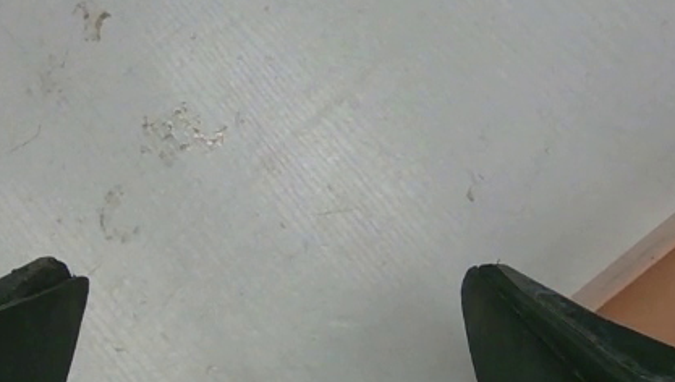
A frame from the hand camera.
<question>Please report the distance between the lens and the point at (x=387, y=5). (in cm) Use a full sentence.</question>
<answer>The point at (x=387, y=5) lies at roughly 31.2 cm from the camera.</answer>
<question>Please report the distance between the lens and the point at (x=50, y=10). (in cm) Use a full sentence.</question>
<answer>The point at (x=50, y=10) lies at roughly 32.1 cm from the camera.</answer>
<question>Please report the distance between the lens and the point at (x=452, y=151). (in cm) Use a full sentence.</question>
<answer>The point at (x=452, y=151) lies at roughly 30.0 cm from the camera.</answer>
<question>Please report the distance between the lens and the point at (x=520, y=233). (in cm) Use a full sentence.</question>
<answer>The point at (x=520, y=233) lies at roughly 29.4 cm from the camera.</answer>
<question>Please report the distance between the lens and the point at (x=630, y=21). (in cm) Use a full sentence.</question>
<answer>The point at (x=630, y=21) lies at roughly 30.5 cm from the camera.</answer>
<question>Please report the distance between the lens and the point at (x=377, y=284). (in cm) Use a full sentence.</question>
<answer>The point at (x=377, y=284) lies at roughly 29.4 cm from the camera.</answer>
